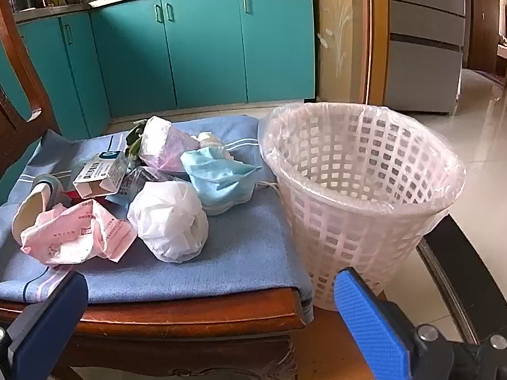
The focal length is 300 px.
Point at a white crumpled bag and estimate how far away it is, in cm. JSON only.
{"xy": [170, 226], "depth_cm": 25.5}
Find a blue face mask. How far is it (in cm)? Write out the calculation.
Position in the image: (217, 177)
Endpoints: (211, 146), (239, 203)
Apparent size = √((239 - 211)² + (203 - 146)²) = 64 px
Actual size ≈ 7.1 cm
Depth = focal length · actual size / apparent size = 300 · 7.1 / 64 = 33.3 cm
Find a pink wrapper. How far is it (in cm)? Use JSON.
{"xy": [77, 236], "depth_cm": 29.0}
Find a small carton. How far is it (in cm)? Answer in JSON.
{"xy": [101, 177], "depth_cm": 30.5}
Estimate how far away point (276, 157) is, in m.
0.32
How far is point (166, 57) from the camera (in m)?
1.56
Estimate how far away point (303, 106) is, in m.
0.44
